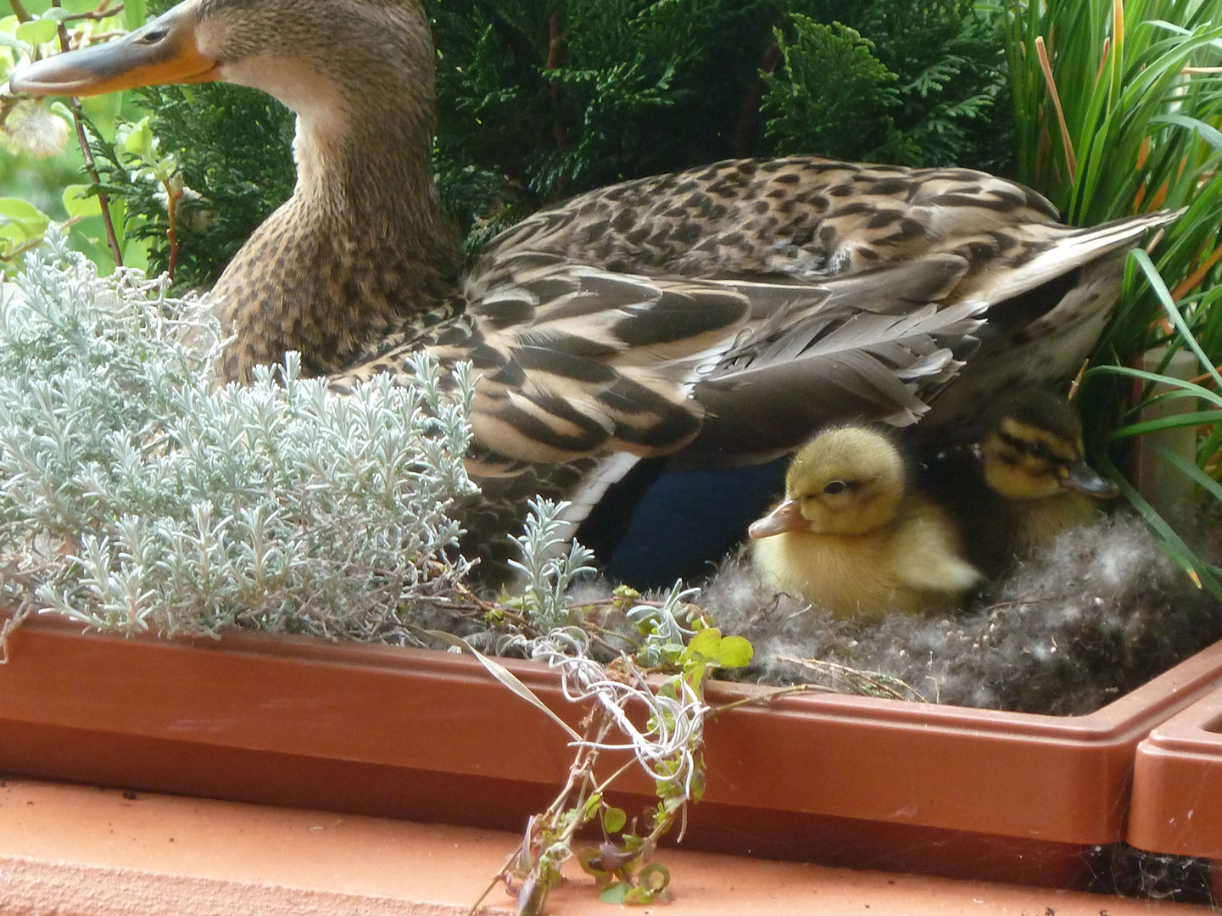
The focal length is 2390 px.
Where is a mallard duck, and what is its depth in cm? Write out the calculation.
Pixel: (595, 270)
Edge pixels: (10, 84), (1070, 364)
Size in pixels = √((1070 − 10)² + (364 − 84)²) = 1096 px
Actual size ≈ 30.8 cm
Distance from the camera = focal length × actual size ÷ size in pixels = 2390 × 30.8 ÷ 1096 = 67.2 cm
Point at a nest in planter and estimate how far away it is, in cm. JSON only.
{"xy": [996, 644], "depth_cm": 61.4}
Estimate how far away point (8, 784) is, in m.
0.602
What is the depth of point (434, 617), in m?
0.613
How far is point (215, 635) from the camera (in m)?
0.576
